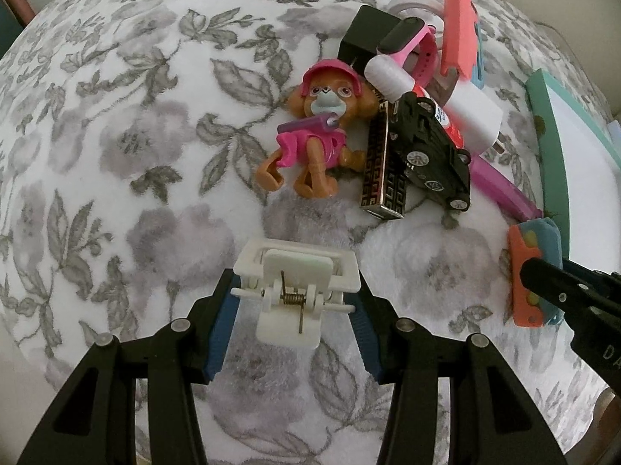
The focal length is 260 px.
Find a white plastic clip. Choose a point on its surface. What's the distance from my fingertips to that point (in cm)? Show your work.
Where the fingertips would meet: pixel (289, 276), depth ≈ 13.1 cm
White plastic clip: pixel (299, 280), depth ≈ 8.8 cm
Ahead = object depth - fingertip depth = 8.8 - 13.1 = -4.3 cm
Right of the fingertips ≈ 0.3 cm
Down from the fingertips ≈ -1.0 cm
Straight-line distance = √(ahead² + right² + down²) = √((-4.3)² + 0.3² + (-1.0)²) = 4.4 cm
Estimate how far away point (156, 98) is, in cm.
15.6
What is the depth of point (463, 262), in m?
0.133
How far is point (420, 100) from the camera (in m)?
0.104
